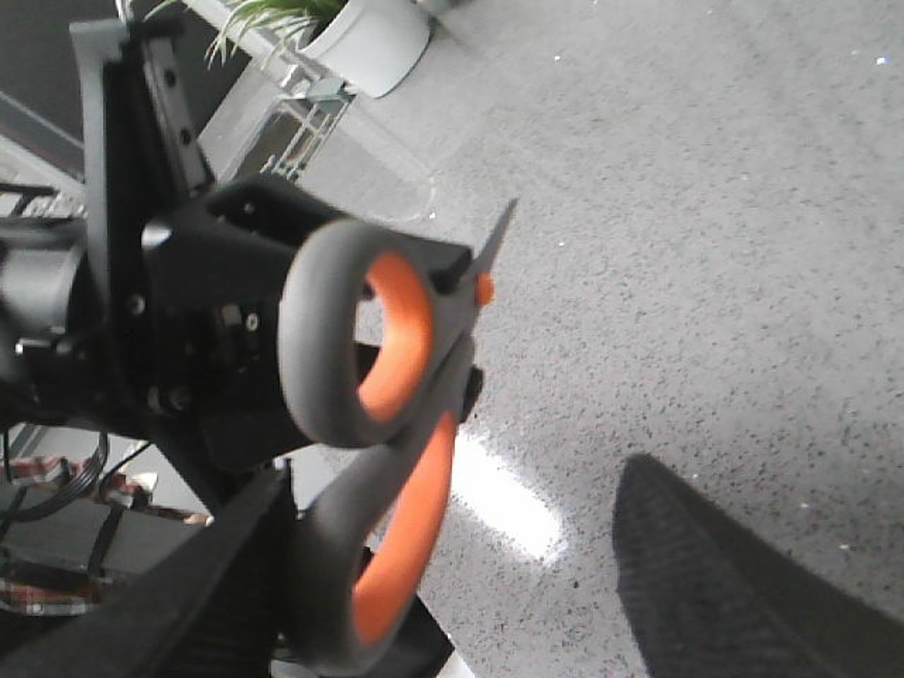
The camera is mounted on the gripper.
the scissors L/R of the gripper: left
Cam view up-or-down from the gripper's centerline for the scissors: up
